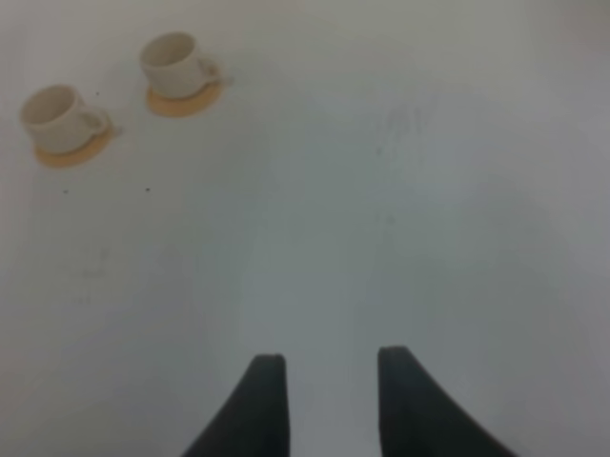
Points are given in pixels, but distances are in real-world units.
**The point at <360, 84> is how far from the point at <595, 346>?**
about 27.6 centimetres

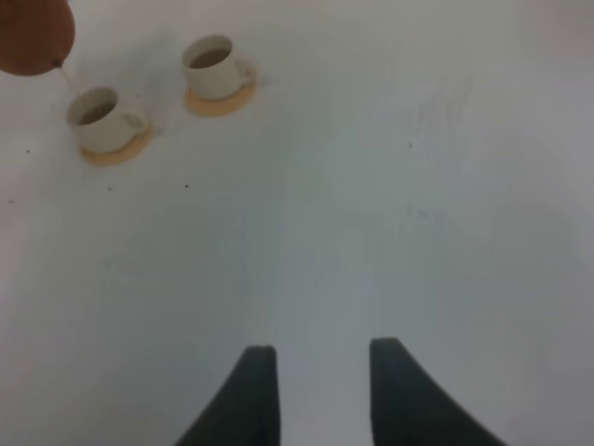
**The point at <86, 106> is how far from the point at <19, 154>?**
about 7.7 centimetres

